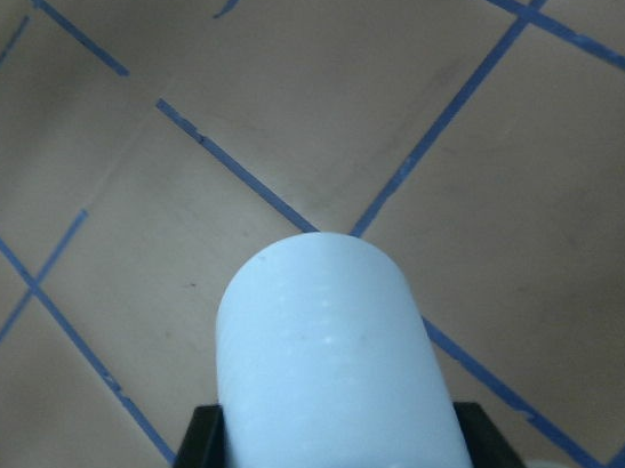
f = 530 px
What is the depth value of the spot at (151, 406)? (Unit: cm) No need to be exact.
48 cm.

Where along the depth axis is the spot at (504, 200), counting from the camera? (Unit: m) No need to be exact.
0.40 m.

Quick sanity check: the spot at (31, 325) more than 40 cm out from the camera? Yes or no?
Yes.

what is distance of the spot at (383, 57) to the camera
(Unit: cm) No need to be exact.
45 cm.

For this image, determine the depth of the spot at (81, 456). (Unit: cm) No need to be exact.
50 cm.

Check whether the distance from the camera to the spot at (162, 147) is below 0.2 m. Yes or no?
No.

